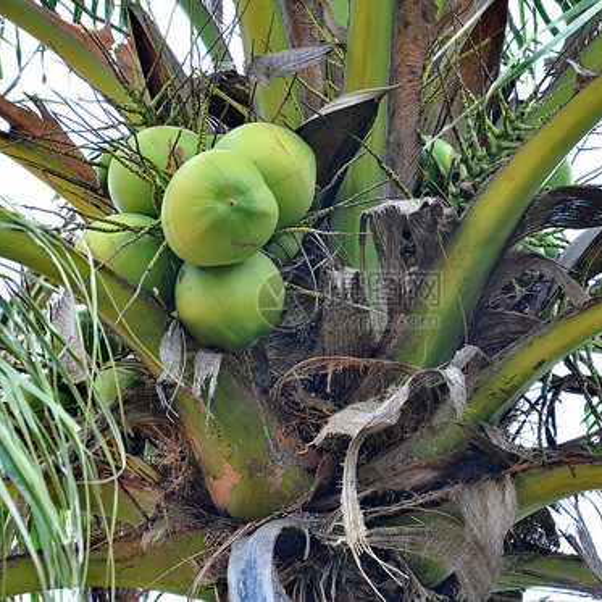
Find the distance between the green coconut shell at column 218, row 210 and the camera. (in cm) 242.0 cm
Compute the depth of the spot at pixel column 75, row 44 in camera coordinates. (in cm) 324.5 cm
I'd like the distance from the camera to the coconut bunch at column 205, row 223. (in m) 2.415 m
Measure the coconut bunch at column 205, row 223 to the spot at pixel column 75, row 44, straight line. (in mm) 1017 mm
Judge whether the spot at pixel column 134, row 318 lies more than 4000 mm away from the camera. no
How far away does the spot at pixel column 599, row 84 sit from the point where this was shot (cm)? 256.7 cm
